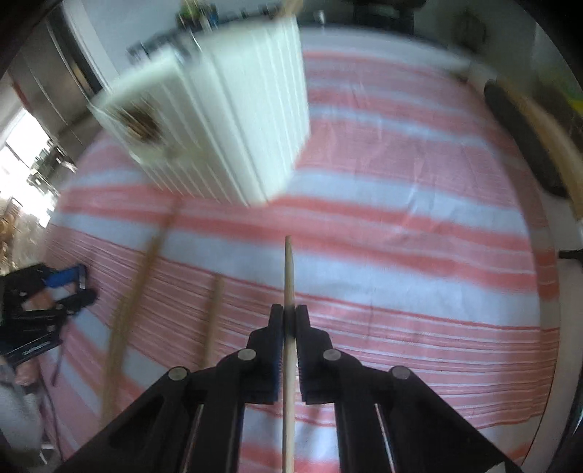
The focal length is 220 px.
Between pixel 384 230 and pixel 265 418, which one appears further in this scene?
pixel 384 230

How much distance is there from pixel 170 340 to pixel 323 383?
0.421 feet

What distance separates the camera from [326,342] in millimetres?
80

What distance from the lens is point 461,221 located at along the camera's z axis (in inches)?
5.61

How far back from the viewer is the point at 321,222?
0.162 m

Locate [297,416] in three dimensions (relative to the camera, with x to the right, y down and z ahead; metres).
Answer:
(0.006, 0.103, 0.112)

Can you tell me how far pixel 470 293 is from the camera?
4.74 inches

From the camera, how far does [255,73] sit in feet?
0.301

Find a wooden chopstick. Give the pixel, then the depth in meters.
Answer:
(288, 269), 0.137 meters

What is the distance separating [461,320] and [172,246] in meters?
0.233

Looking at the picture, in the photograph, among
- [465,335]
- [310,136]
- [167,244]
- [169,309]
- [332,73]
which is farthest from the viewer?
[332,73]

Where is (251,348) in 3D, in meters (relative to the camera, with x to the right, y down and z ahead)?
(-0.013, 0.036, 0.076)

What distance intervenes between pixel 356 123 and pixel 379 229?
0.132 metres

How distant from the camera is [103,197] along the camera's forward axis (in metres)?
0.231

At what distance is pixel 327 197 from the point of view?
0.171 meters

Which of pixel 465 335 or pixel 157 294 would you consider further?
pixel 157 294

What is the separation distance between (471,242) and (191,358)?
0.755 feet

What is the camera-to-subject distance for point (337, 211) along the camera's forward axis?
164 mm
